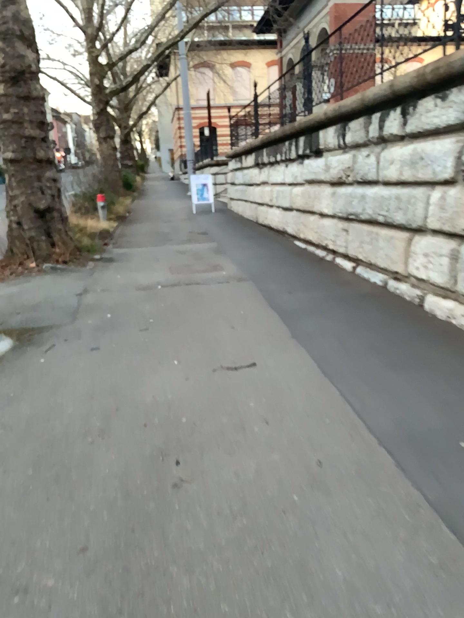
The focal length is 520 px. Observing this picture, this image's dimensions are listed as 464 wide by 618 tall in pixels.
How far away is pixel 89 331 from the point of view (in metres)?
4.78

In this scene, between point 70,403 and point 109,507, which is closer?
point 109,507

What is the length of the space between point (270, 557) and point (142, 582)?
48cm

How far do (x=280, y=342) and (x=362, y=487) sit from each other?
1.94 meters

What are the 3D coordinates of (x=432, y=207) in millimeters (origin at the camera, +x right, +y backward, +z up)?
(1812, -4668, 851)

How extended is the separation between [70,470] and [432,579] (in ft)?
5.65

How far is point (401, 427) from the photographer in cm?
281

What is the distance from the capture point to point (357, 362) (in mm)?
3734

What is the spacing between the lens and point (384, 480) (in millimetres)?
2373

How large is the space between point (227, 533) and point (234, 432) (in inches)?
31.9

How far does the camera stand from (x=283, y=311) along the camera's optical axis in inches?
197

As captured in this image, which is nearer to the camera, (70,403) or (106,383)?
(70,403)

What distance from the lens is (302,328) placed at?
14.8ft

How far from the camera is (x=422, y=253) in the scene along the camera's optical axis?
482 cm

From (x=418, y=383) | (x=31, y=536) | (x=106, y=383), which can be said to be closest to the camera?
(x=31, y=536)

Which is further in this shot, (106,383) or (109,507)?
(106,383)

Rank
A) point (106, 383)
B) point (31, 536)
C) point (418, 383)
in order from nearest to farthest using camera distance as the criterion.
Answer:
point (31, 536), point (418, 383), point (106, 383)

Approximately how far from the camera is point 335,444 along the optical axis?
2.70 meters

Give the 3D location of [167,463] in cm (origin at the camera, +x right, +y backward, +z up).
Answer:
(-32, -262, -81)

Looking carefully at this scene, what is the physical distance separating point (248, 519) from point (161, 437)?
0.85m

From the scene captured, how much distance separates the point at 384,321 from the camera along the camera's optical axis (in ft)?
15.0

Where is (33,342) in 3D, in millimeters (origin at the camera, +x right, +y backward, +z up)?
(-1745, -4598, -360)

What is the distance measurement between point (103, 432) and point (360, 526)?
5.04ft
